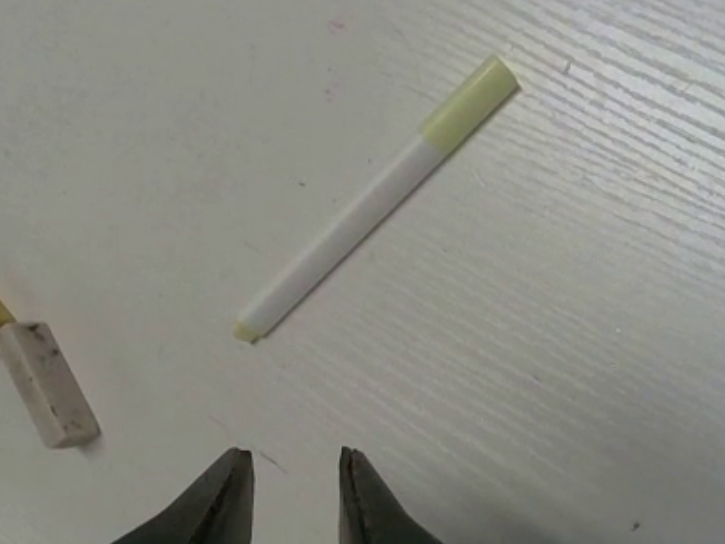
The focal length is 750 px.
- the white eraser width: 22 millimetres
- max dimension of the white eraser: 57 millimetres
